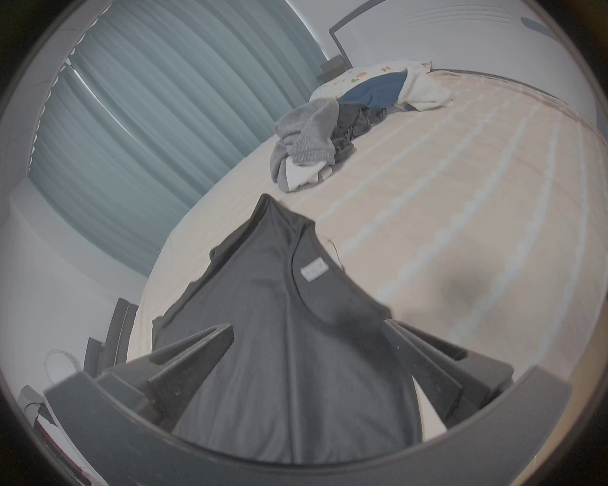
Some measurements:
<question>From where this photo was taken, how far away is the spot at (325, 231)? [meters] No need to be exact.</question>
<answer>0.24</answer>
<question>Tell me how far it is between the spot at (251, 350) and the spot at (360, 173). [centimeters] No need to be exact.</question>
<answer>33</answer>
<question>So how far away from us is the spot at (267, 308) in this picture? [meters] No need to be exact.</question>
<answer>0.22</answer>
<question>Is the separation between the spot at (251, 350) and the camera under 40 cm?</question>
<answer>yes</answer>
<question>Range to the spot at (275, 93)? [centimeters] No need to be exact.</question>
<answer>105</answer>
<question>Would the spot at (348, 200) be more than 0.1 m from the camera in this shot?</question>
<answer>yes</answer>
